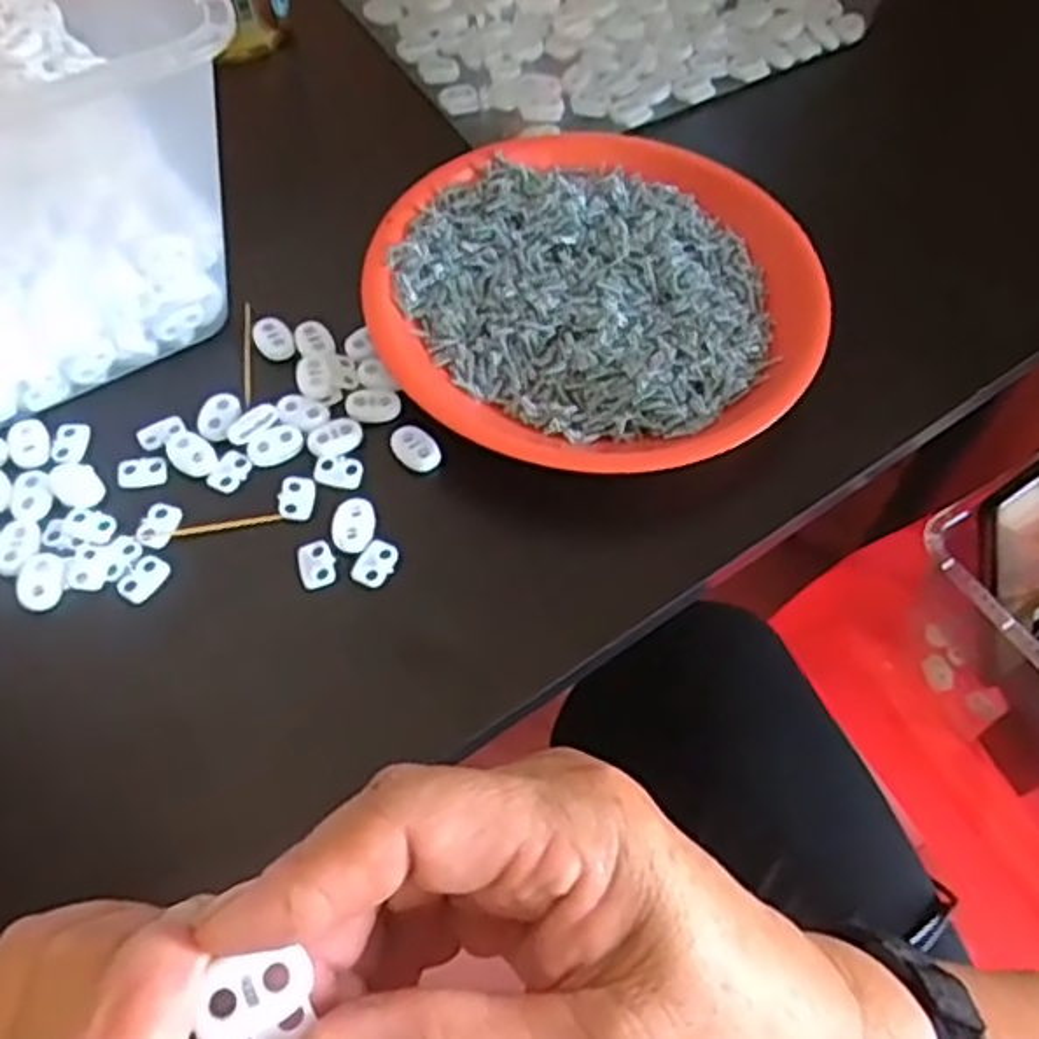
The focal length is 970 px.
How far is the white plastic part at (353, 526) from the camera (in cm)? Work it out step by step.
Endpoints: (353, 497), (353, 554)
Actual span ≈ 2.2 cm
Span in pixels = 554 − 497 = 57 px
Depth = focal length × actual span / span in pixels = 970 × 2.2 / 57 = 37.4 cm
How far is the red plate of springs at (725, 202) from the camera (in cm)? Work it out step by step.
Endpoints: (362, 304), (832, 304)
Actual span ≈ 20.7 cm
Span in pixels = 832 − 362 = 470 px
Depth = focal length × actual span / span in pixels = 970 × 20.7 / 470 = 42.7 cm
